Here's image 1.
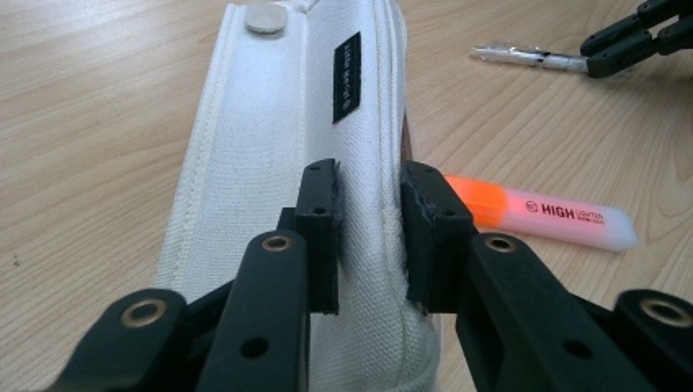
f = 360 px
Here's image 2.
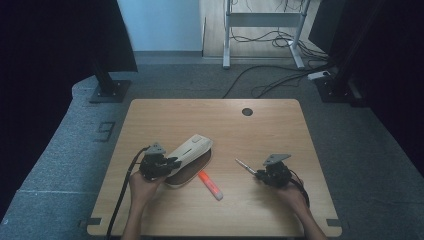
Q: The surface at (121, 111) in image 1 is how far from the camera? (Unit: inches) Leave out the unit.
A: 7.7
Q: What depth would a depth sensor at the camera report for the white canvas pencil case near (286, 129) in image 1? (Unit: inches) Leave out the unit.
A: 7.5
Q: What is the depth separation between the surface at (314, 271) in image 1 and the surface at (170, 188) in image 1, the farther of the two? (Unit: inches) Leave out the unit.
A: 3.7
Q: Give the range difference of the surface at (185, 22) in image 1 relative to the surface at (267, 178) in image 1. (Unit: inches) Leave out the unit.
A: 2.4
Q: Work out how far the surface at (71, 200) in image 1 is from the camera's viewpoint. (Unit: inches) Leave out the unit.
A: 6.6
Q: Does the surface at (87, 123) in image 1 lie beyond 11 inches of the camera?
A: No
